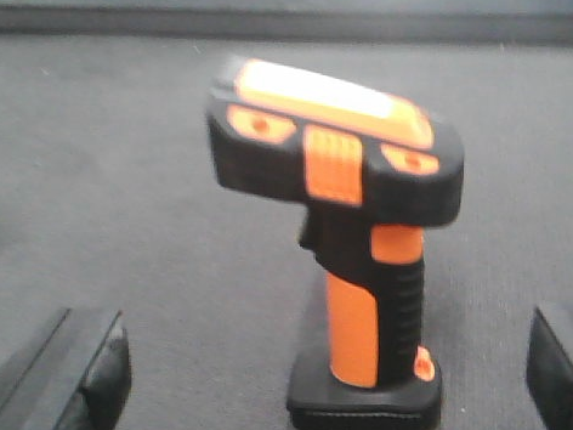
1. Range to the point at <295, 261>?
~16.9 in
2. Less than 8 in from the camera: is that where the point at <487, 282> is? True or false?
False
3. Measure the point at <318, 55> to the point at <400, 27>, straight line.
~4.9 in
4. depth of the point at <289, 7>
~33.6 in
